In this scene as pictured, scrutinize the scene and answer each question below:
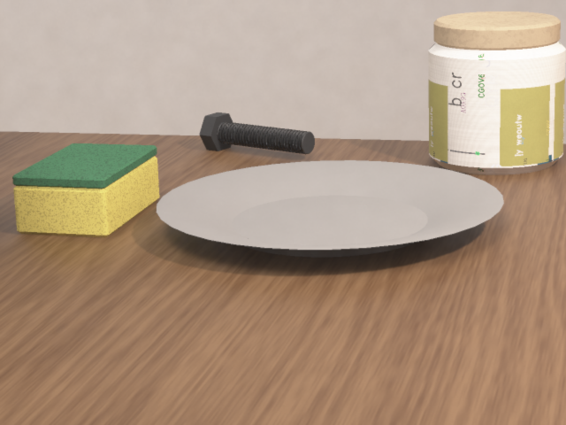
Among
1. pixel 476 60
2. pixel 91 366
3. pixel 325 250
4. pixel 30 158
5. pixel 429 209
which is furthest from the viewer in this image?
pixel 30 158

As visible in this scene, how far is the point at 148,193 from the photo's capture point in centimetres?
83.5

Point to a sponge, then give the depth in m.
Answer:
(86, 189), 0.773 m

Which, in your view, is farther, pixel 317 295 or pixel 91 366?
pixel 317 295

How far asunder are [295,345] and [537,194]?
0.946ft

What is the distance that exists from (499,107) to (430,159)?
3.17 inches

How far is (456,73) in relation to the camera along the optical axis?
87.9 cm

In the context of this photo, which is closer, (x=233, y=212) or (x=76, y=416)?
(x=76, y=416)

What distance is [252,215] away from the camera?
31.46 inches

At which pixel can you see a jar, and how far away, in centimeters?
(496, 92), 87.1 centimeters

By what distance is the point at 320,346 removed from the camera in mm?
602

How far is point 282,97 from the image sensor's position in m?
3.52

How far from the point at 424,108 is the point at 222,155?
263.0 cm

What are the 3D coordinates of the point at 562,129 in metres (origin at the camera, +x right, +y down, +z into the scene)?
(0.182, -0.054, 0.904)

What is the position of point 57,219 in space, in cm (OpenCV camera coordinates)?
(-12.8, 0.4, 78.1)

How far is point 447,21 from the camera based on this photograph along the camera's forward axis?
897 millimetres

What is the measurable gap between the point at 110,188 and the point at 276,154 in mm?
214

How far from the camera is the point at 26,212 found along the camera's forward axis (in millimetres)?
785

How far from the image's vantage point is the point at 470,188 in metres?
0.81
